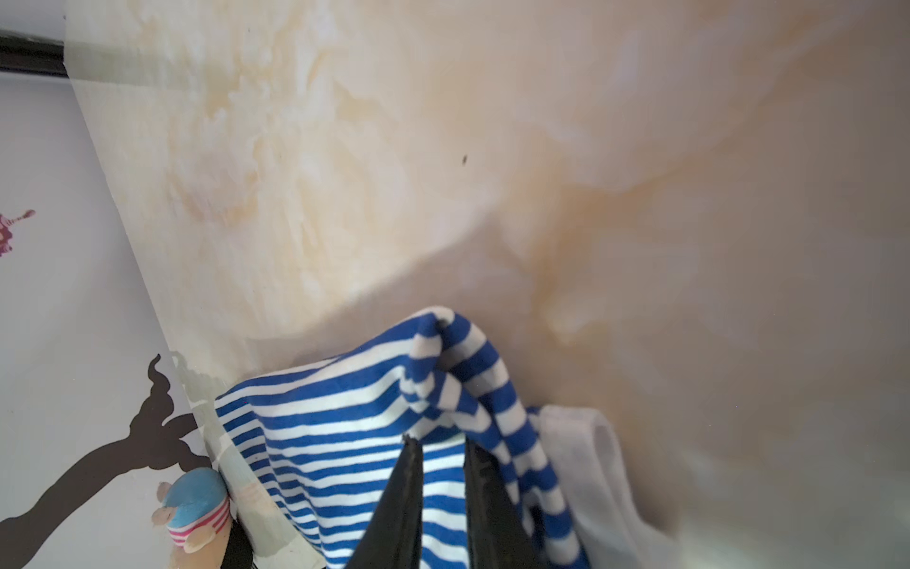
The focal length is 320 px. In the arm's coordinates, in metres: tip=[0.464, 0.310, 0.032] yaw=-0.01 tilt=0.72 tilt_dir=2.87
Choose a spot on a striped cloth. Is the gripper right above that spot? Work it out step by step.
Striped cloth: at (317, 421)
Where the gripper would land: (445, 446)
Offset right in the picture ≈ -0.065 m
Offset up in the picture ≈ -0.023 m (measured parallel to the ground, though from here the point appears above the landing spot)
Picture right, in the arm's axes = (cos(yaw), sin(yaw)) = (cos(-0.01), sin(-0.01)) = (1.000, -0.010)
Picture up, in the arm's axes = (-sin(yaw), cos(yaw)) = (0.010, 1.000)
Move = offset right × picture right + offset up × picture up = -0.065 × (1.000, -0.010) + (-0.023) × (0.010, 1.000) = (-0.065, -0.022) m
Goal = tip + move = (0.464, 0.310) + (-0.065, -0.022) = (0.399, 0.288) m
Length of the move = √((-0.065)² + (-0.022)²) = 0.069 m
Lined up (within 0.02 m)? 0.069 ≥ 0.02, so no
